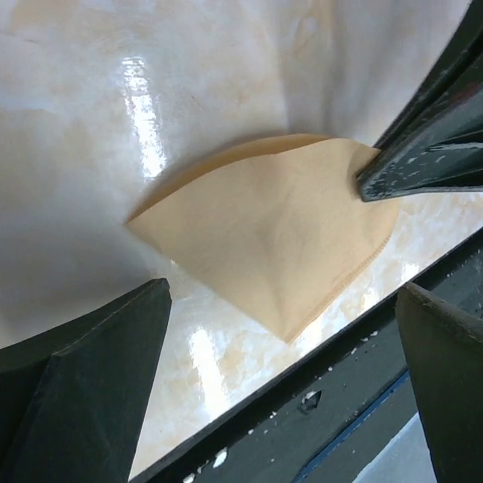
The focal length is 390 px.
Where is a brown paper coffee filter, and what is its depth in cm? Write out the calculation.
Location: (269, 223)
Edges: (214, 290), (326, 138)
Apparent size = √((326 − 214)² + (290 − 138)²) = 189 px
True size ≈ 8.0 cm
Distance from the camera = focal length × true size / apparent size = 390 × 8.0 / 189 = 16.5 cm
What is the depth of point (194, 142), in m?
0.151
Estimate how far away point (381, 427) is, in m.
0.305
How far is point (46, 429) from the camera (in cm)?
7.4
